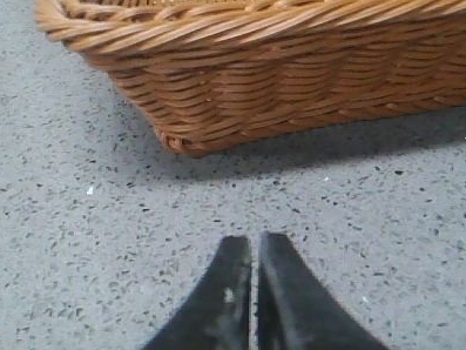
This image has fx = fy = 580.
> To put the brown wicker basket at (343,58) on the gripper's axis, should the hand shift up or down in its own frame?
Up
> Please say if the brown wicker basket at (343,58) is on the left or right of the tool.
Right
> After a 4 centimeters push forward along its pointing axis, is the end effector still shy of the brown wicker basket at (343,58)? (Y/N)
Y
